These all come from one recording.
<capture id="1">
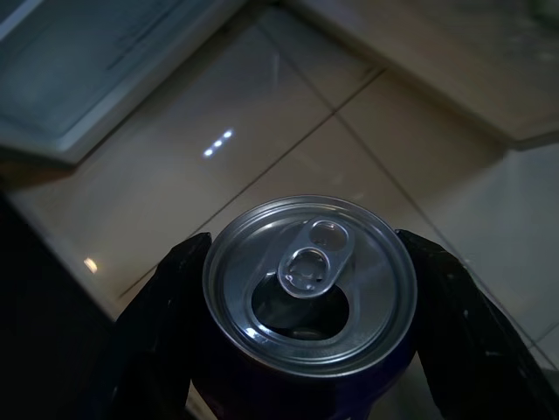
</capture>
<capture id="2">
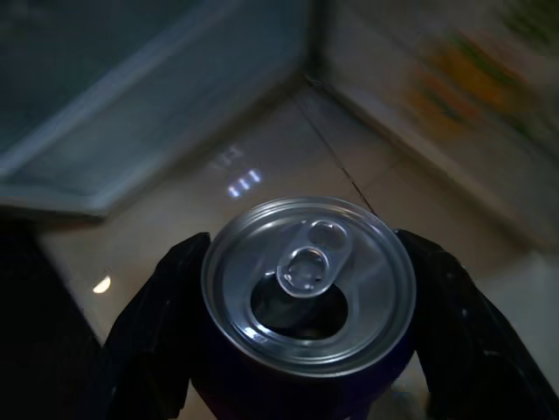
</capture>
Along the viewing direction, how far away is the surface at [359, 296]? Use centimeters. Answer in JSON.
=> {"result_cm": 8.0}
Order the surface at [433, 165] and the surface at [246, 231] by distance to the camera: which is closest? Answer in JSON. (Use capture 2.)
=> {"result": "surface at [246, 231]"}
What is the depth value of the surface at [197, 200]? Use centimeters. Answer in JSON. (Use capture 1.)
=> {"result_cm": 69.4}
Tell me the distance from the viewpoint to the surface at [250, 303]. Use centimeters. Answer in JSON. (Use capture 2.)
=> {"result_cm": 8.0}
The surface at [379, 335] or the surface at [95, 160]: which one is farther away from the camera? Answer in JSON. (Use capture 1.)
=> {"result": "surface at [95, 160]"}
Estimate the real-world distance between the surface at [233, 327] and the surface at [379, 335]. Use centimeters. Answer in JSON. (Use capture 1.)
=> {"result_cm": 3.0}
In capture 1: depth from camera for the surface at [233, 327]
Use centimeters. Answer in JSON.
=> {"result_cm": 7.3}
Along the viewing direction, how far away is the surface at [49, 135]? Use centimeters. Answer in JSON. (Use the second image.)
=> {"result_cm": 45.2}
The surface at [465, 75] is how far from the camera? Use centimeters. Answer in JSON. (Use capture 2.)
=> {"result_cm": 40.3}
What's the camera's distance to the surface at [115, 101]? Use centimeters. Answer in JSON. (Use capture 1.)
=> {"result_cm": 63.5}
